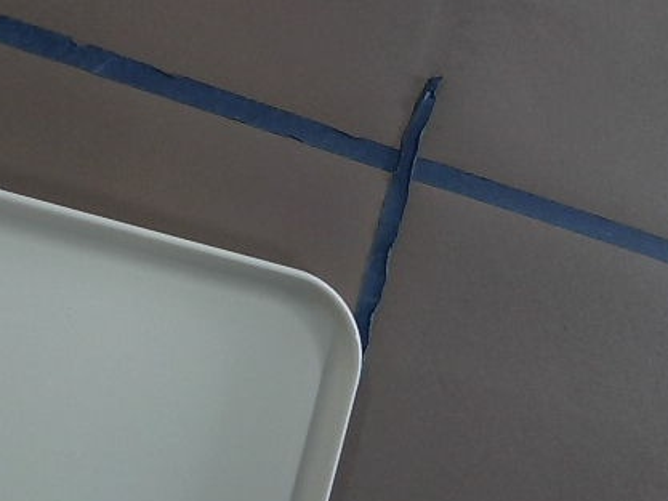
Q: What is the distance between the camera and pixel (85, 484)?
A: 26.7 cm
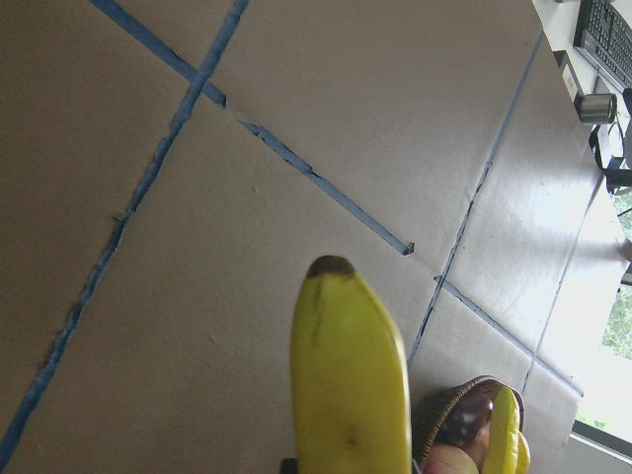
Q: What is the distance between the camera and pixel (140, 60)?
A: 29.7 cm
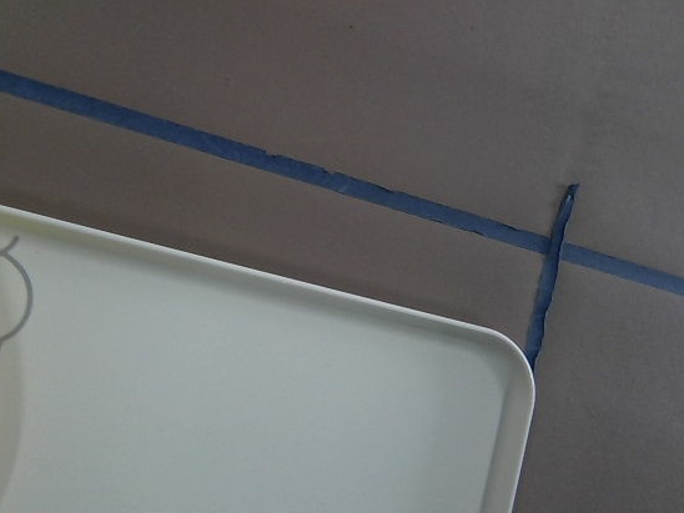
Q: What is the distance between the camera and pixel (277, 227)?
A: 29.3 cm
